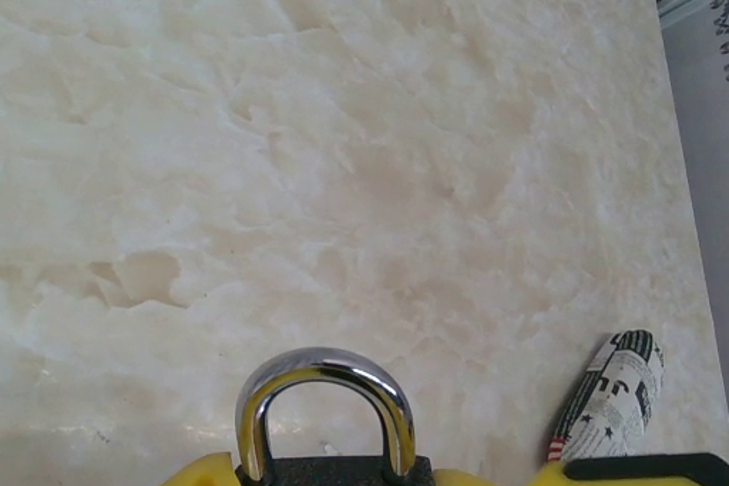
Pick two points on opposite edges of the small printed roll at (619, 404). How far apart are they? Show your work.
Physical size ≈ 5.7 cm
Edges: (578, 388), (649, 417)
Size in the image = sqrt((649 - 578)^2 + (417 - 388)^2) = 77 px
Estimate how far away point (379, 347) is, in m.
0.32
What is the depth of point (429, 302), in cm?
35.2
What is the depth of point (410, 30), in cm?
39.4
